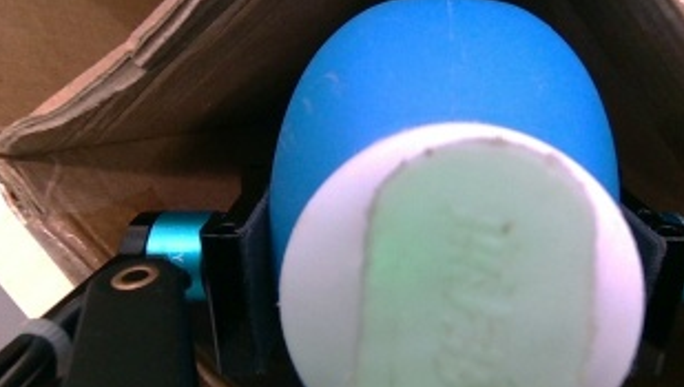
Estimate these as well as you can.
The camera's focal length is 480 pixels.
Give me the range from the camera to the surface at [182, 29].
Roughly 7.4 cm.
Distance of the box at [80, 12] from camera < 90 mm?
Nope.
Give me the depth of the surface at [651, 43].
Around 7.4 cm.
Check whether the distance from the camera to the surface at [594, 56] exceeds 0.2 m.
Nope.
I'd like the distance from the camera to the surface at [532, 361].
The depth is 5.9 cm.
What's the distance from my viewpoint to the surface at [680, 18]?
About 6.3 cm from the camera.
